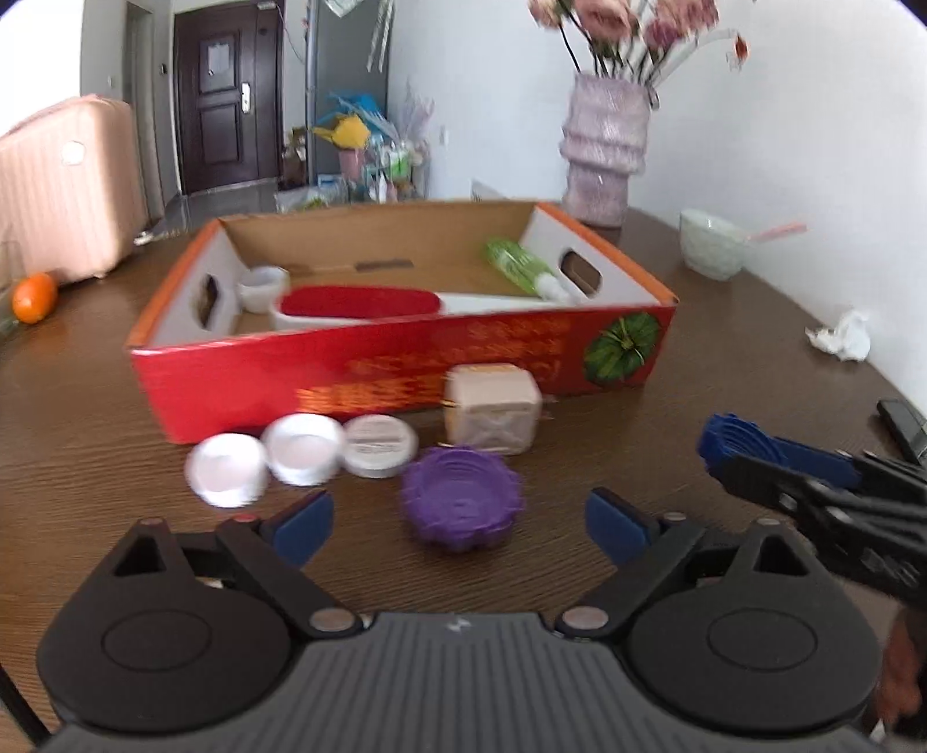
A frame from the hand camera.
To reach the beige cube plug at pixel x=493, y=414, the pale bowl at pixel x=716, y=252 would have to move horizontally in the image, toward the left.
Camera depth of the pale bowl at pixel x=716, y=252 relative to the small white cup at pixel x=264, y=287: farther.
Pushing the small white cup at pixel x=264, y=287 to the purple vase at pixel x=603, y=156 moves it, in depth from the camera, farther
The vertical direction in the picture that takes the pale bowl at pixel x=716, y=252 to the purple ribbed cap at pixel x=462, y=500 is down.
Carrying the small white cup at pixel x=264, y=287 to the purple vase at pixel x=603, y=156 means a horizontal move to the right in the frame.
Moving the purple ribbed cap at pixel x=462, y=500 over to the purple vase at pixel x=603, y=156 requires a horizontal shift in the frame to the right.
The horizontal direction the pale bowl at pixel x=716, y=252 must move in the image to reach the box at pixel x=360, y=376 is left.
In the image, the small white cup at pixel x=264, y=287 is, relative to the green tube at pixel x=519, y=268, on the left.
